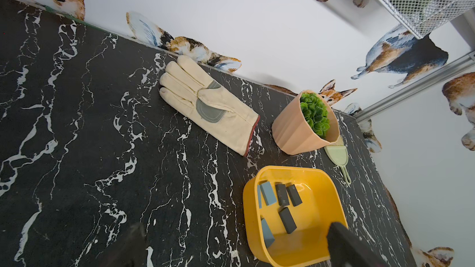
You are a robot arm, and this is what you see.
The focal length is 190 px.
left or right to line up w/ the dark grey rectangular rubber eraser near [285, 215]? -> right
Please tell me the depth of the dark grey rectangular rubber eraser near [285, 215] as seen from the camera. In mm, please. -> 415 millimetres
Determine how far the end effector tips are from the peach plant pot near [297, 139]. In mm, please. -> 370 millimetres
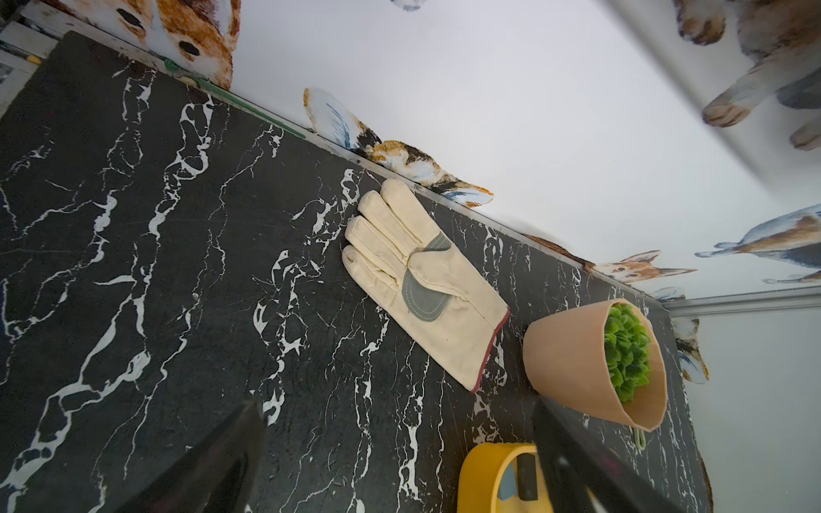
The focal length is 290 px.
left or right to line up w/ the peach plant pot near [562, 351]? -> right
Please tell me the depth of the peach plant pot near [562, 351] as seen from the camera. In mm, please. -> 353 millimetres
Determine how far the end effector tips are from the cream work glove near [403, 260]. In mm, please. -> 253 millimetres
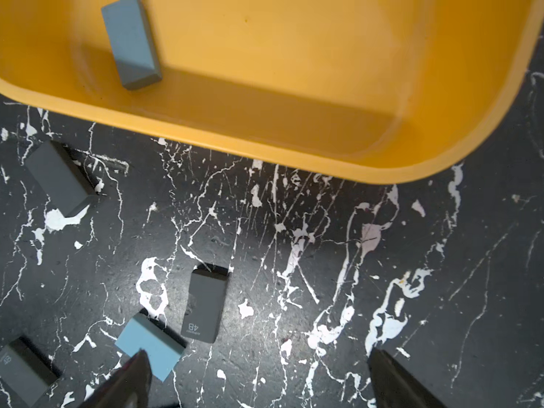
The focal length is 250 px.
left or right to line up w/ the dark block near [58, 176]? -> left
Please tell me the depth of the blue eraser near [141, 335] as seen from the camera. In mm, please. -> 174 millimetres
